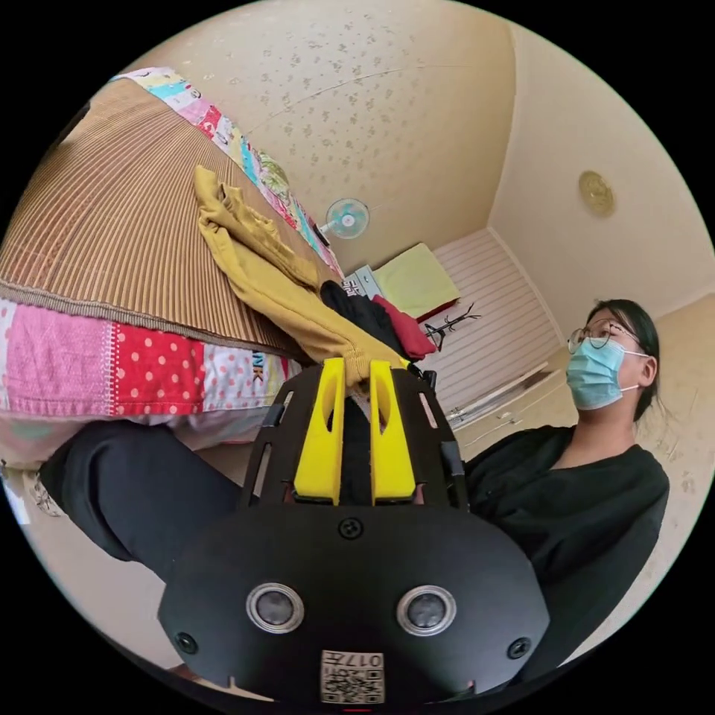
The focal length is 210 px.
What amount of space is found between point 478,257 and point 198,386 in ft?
14.10

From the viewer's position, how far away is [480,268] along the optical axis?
319.3 cm

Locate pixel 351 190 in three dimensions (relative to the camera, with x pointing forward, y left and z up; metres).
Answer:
(1.853, 0.106, 1.932)

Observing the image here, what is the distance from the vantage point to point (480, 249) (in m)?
3.20

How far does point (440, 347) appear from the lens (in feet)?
10.82

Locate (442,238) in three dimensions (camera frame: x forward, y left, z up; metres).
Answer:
(3.225, -1.474, 2.275)

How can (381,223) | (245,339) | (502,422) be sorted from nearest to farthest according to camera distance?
(245,339) < (502,422) < (381,223)

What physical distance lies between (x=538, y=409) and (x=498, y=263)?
9.397 ft

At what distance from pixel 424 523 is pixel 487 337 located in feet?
12.28

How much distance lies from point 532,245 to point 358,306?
340.8cm

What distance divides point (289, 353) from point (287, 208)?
1387 millimetres

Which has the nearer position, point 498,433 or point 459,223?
point 498,433

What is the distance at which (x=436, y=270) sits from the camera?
9.998 ft

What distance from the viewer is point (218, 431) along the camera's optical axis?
1.167 ft

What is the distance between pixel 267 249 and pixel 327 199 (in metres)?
2.10

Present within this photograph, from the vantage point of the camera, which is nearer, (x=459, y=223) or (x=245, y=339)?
(x=245, y=339)

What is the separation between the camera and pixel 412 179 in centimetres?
190.9

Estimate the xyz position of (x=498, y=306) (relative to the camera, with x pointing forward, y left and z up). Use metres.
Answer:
(3.076, -2.357, 1.007)

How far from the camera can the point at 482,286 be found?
3.17 m

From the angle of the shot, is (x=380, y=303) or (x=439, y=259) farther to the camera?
(x=439, y=259)

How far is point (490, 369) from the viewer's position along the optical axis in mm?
3072

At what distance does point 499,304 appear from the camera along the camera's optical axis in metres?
3.08

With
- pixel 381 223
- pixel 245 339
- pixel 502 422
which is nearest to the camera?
pixel 245 339
